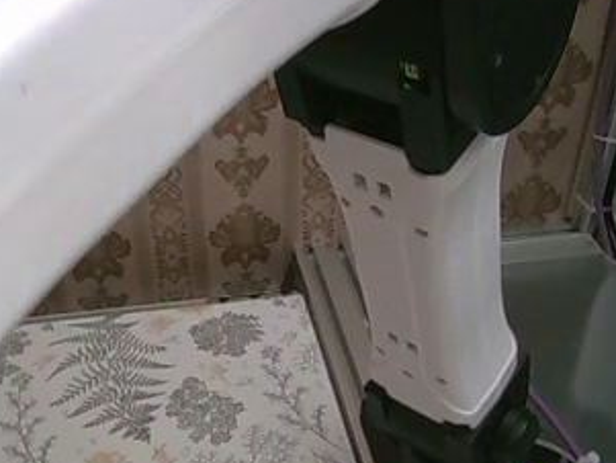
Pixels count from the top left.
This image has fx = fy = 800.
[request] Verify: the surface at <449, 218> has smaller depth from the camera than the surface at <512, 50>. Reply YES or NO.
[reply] NO.
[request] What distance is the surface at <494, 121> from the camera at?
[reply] 24.3 centimetres.
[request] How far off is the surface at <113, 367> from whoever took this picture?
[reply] 63.5 centimetres.
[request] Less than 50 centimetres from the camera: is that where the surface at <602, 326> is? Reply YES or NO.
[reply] NO.
